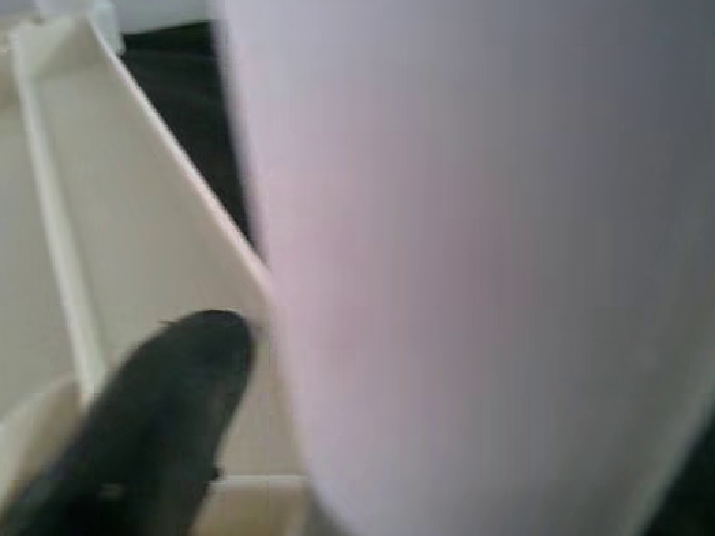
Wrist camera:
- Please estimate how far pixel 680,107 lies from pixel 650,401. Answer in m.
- About 0.041 m
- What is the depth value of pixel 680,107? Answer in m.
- About 0.069 m
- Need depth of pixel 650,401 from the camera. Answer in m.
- About 0.079 m
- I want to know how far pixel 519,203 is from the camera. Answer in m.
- About 0.067 m
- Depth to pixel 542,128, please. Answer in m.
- About 0.067 m
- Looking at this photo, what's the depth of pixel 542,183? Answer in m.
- About 0.066 m
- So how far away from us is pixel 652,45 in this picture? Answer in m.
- About 0.066 m
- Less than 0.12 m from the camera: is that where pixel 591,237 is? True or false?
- True
